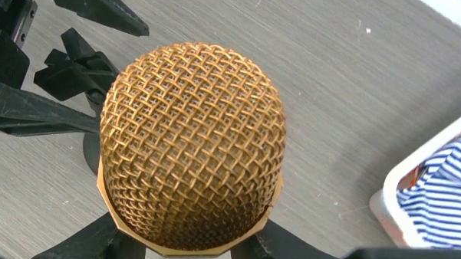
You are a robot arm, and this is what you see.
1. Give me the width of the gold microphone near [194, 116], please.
about 5.4 cm
